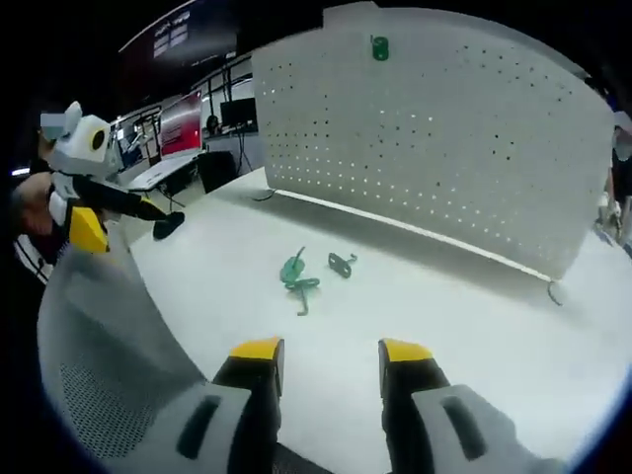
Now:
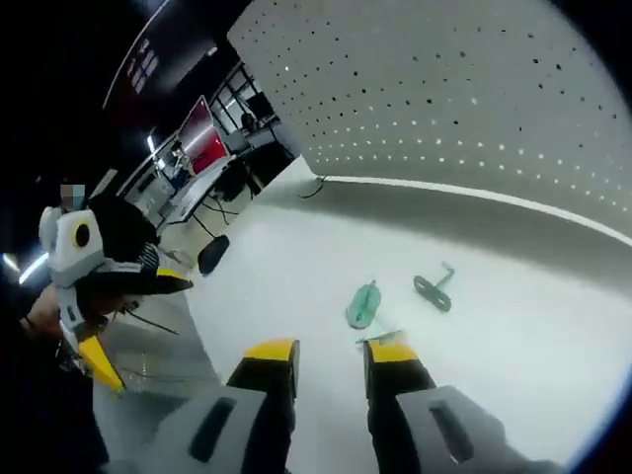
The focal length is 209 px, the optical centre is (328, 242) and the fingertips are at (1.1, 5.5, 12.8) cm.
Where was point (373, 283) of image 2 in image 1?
[299, 255]
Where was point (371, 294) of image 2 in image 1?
[298, 262]
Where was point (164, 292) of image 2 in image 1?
[142, 217]
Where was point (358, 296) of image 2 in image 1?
[289, 263]
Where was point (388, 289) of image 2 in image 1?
[310, 261]
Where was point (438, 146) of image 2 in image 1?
[378, 187]
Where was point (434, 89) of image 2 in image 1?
[389, 148]
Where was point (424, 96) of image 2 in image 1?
[379, 150]
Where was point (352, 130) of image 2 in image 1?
[309, 160]
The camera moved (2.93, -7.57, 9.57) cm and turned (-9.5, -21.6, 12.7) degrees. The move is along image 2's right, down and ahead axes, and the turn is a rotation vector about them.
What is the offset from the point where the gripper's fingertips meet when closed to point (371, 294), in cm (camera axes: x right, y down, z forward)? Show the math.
Same point in image 1: (298, 262)
Lens distortion: small
With the camera's turn undone = (298, 262) rotated by (9.5, 21.6, -12.7) degrees = (379, 224)
Parallax in y = 224 − 294 = -70 px
Pixels from centre = 224 − 242 = -18 px
Depth = (focal length × move down − pixels from centre × move ahead) / parallax = (209 × (-7.57) − (-18) × 9.57) / (-70) = (-1582.13 − (-172.26)) / (-70) = -1409.87 / (-70) = 20.1 cm
Right of the camera ≈ 4.3 cm
Down from the camera ≈ 5.2 cm
From the fingertips = (right, down, depth) − fingertips = (4.3, 5.2, 20.1) − (1.1, 5.5, 12.8) = (3.2, -0.3, 7.3) cm
If I closed now, would that point be between the fingertips? no
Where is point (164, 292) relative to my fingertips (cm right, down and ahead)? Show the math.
Same point in image 1: (142, 217)
Lens distortion: too large to triangulate
Depth ≈ 18.0 cm
Right of the camera ≈ -18.9 cm
Down from the camera ≈ 5.8 cm
From the fingertips = (right, down, depth) − fingertips = (-18.9, 5.8, 18.0) − (1.1, 5.5, 12.8) = (-20.0, 0.3, 5.2) cm
If I closed now, would that point be between the fingertips? no
